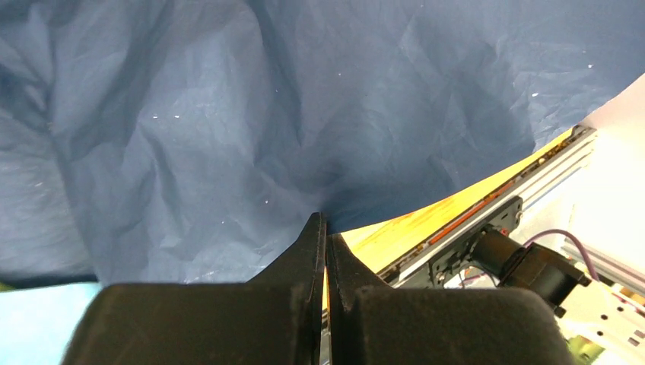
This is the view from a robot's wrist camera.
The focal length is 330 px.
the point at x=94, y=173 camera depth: 195 mm
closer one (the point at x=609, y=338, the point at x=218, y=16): The point at x=218, y=16
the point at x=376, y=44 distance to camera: 192 mm
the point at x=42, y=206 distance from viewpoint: 206 mm
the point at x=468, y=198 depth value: 463 mm
